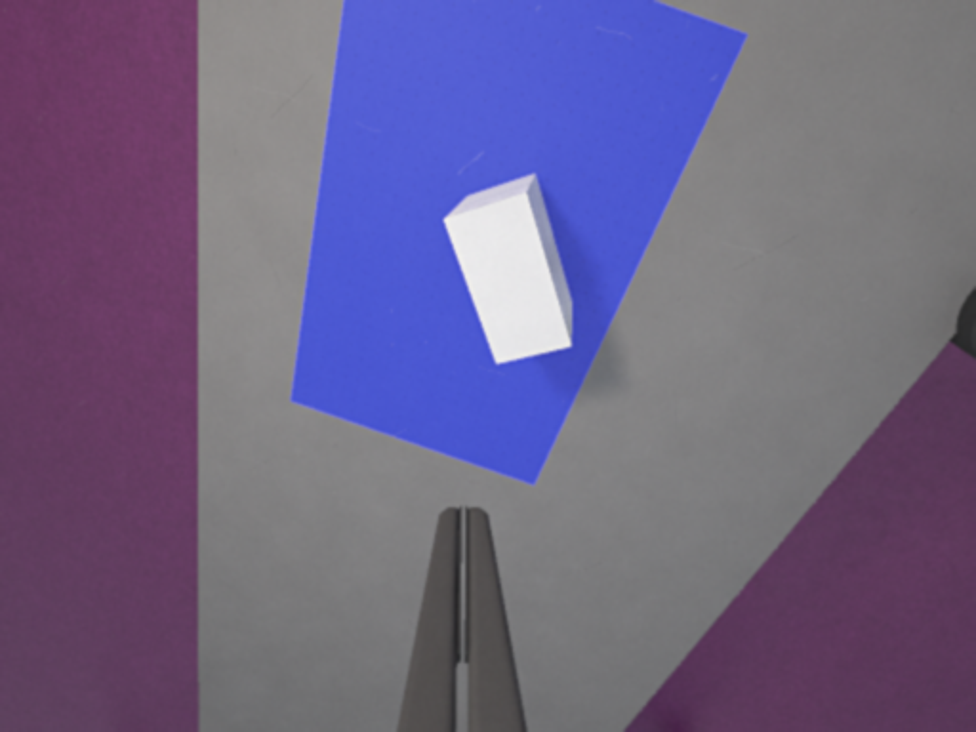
fingertip plane to the block at [513, 269] (centimetres): 21.4
fingers to the spot at [921, 281] forward along the tool axis (centimetres): 23.5
the block at [513, 269] left-right relation to gripper: right
fingertips → the spot at [286, 315] (centimetres): 38.2
the spot at [835, 313] L/R of the fingertips: right
the spot at [921, 281] lateral offset from the jaws (centimetres): right 32.7
TCP to the spot at [835, 313] along tool axis (centimetres): 23.8
